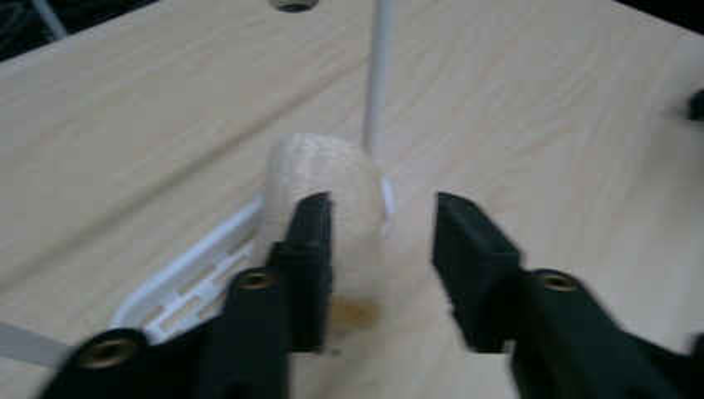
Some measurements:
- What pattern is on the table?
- Light wood grain
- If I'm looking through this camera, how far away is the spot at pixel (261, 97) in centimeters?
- 27.3 centimeters
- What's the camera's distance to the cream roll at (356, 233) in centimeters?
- 14.7 centimeters
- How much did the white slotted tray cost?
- I can't tell its price from the photo.
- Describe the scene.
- A black two-fingered gripper is open over a light wooden table. A cream, rough-textured cylindrical object rests near a white slotted tray, with a thin pale rod standing behind it. The image is somewhat blurry.
